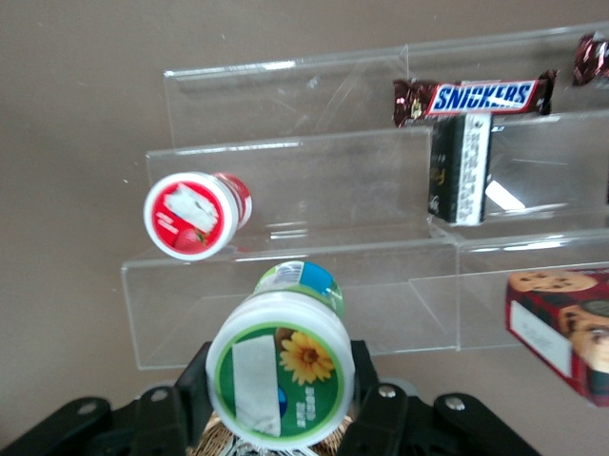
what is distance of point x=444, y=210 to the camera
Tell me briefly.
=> Depth: 259 mm.
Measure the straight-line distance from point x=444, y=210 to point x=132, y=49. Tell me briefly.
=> Around 344 mm, point to point.
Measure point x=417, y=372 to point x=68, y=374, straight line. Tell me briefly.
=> roughly 412 mm
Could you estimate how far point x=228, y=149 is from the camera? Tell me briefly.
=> That's 385 mm.
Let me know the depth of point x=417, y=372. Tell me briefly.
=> Its depth is about 419 mm.
